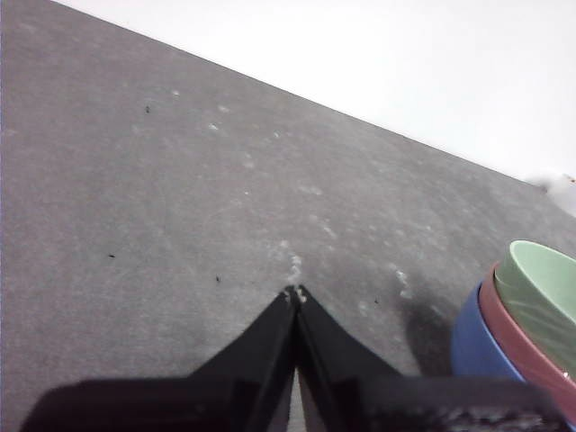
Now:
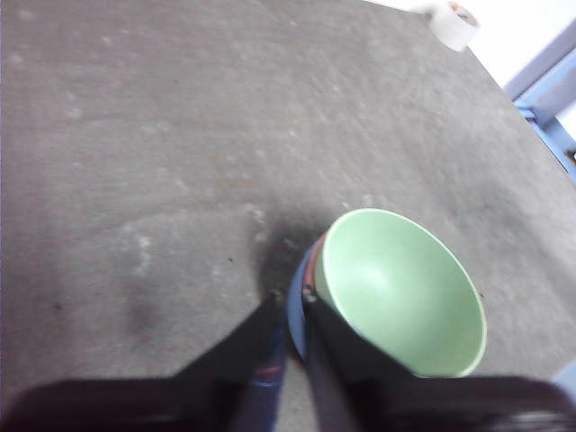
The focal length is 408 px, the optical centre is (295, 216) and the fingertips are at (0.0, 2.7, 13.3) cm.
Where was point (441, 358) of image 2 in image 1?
out of view
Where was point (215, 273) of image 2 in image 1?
[362, 307]
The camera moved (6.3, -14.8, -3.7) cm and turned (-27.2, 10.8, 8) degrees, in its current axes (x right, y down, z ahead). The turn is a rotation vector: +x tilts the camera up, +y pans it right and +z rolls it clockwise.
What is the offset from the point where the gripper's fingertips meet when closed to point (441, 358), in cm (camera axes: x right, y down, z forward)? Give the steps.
In image 1: out of view, so can't triangulate
Depth ≈ 34.0 cm
Right of the camera = (x - centre x) * depth / focal length = (441 - 295) * 34.0 / 408 = 12.2 cm
Down from the camera = (y - centre y) * depth / focal length = (358 - 216) * 34.0 / 408 = 11.8 cm
From the fingertips = (right, down, depth) - fingertips = (12.2, 11.8, 34.0) - (0.0, 2.7, 13.3) = (12.2, 9.1, 20.7) cm
Is that point where the fingertips would close? no
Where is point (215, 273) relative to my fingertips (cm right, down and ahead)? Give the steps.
In image 1: (362, 307)
Lens distortion: small
Corrected for the turn = (362, 307) rotated by (27.2, -10.8, -8) degrees = (282, 105)
Shift in y = 105 - 273 = -168 px
Pixels from centre = 105 - 216 = -111 px
Depth = (focal length * move down - pixels from centre * move ahead) / shift = (408 * (-14.8) - (-111) * (-3.7)) / (-168) = (-6038.4 - 410.7) / (-168) = -6449.1 / (-168) = 38.4 cm
Right of the camera = (x - centre x) * depth / focal length = (215 - 295) * 38.4 / 408 = -7.5 cm
Down from the camera = (y - centre y) * depth / focal length = (273 - 216) * 38.4 / 408 = 5.4 cm
From the fingertips = (right, down, depth) - fingertips = (-7.5, 5.4, 38.4) - (0.0, 2.7, 13.3) = (-7.5, 2.7, 25.1) cm
Is that point where the fingertips would close? no
